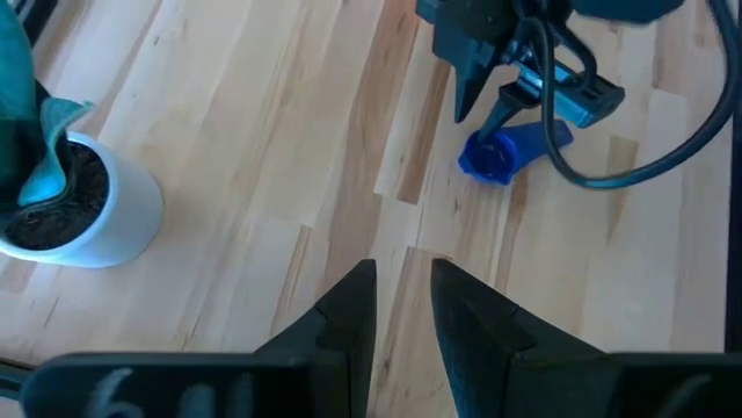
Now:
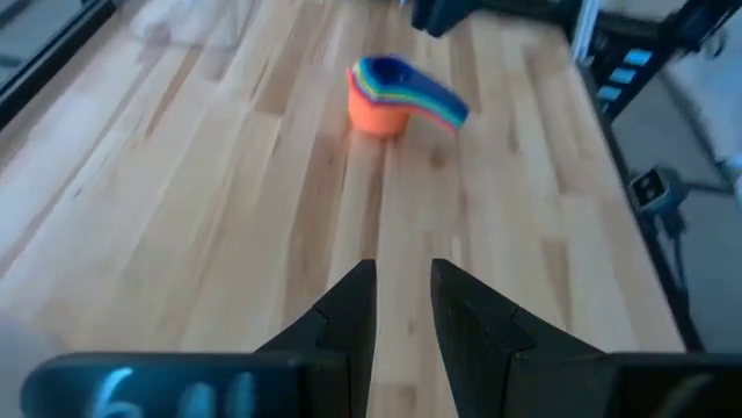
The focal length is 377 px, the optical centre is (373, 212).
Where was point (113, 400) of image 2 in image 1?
on the gripper
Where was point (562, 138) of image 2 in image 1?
[680, 18]
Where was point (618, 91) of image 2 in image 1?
out of view
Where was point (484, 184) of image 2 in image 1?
hidden
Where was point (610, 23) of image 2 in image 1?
out of view
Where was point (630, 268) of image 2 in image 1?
[700, 182]
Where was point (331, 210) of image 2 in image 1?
[395, 81]
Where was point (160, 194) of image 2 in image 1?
[231, 47]
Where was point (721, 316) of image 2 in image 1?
out of view
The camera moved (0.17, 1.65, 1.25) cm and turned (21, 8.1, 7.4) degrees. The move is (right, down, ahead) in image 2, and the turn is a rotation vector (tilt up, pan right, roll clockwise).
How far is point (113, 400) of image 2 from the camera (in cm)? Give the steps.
In image 1: it moves with the camera, so can't triangulate
Depth ≈ 3.6 cm
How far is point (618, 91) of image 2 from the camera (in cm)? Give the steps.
In image 1: out of view, so can't triangulate
Depth ≈ 80.6 cm
